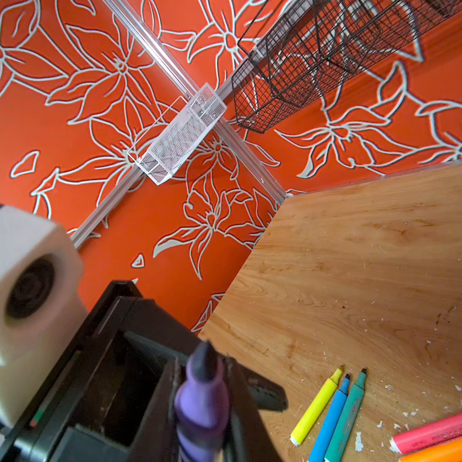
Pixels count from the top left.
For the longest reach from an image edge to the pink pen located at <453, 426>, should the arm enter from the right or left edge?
Left.
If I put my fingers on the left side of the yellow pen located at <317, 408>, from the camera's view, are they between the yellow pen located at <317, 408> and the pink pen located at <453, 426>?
No.
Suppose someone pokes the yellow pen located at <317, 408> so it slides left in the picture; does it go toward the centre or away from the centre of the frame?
Toward the centre.
